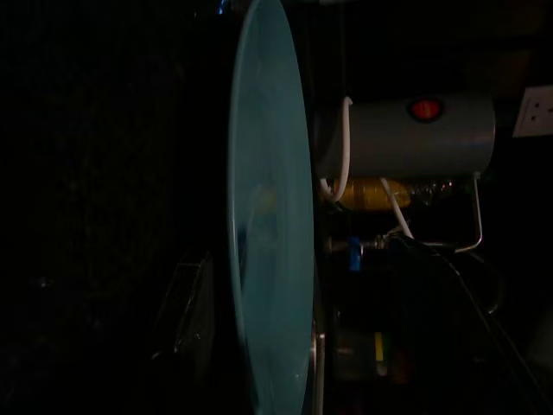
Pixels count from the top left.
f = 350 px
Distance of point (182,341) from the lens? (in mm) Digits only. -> 71
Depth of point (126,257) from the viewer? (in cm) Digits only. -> 7.9
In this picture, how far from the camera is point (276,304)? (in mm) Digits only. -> 203
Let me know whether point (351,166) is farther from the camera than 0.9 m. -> Nope.
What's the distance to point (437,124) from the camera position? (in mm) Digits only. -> 463
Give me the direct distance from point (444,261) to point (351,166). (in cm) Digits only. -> 43.1
